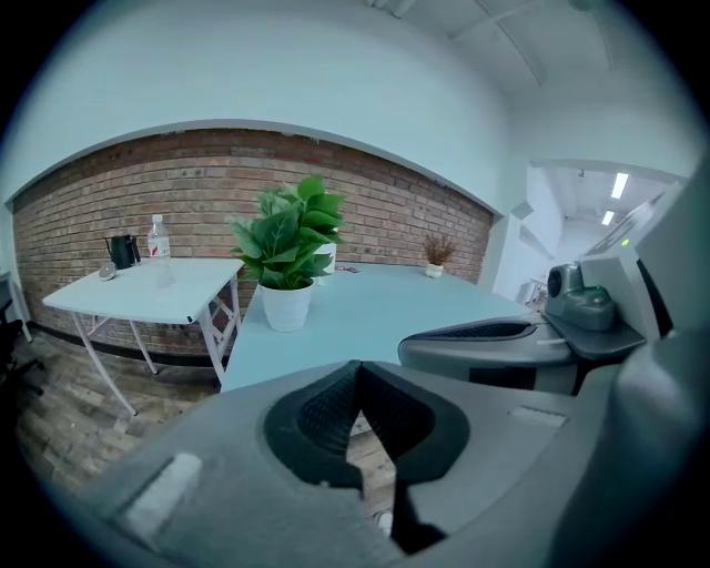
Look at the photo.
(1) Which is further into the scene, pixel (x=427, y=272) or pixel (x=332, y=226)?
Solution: Pixel (x=427, y=272).
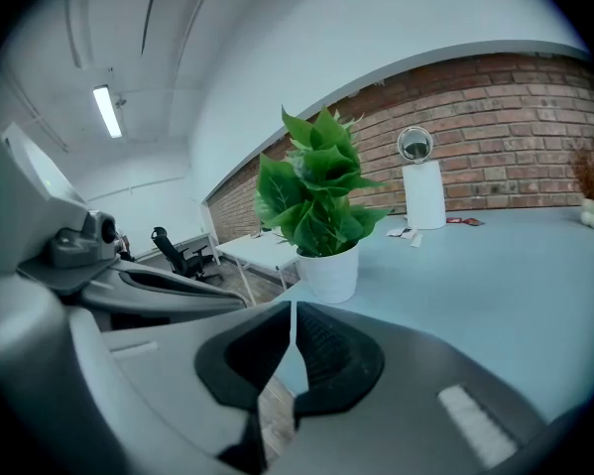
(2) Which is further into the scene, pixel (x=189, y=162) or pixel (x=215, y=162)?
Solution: Pixel (x=189, y=162).
